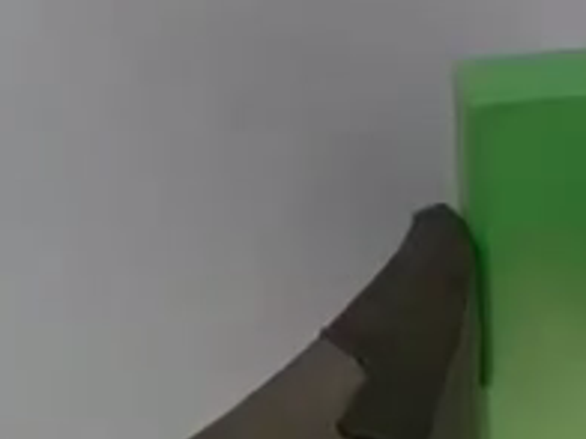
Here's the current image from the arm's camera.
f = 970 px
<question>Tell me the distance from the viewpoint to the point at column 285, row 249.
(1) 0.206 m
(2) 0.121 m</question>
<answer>2</answer>
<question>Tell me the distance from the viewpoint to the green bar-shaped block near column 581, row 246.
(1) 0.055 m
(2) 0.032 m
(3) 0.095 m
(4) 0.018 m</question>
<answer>3</answer>
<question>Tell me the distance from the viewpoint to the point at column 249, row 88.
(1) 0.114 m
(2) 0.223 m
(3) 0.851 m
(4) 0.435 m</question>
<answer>1</answer>
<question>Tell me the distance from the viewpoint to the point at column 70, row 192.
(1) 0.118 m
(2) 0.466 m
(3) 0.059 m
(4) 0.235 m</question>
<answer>1</answer>
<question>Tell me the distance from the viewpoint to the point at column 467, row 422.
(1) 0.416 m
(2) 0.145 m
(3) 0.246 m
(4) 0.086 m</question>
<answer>4</answer>
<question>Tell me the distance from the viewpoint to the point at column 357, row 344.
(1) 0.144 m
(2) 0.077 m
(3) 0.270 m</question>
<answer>2</answer>
